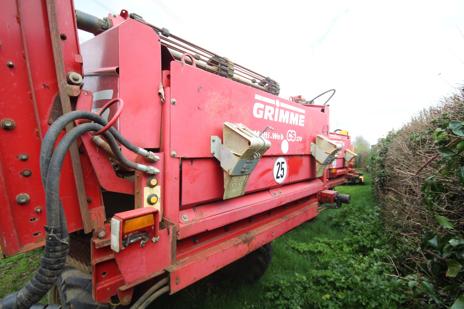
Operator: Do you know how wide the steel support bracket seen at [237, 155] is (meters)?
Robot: 0.28 m
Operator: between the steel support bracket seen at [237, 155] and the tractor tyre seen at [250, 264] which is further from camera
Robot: the tractor tyre
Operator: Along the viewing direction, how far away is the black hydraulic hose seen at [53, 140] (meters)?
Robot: 0.87 m
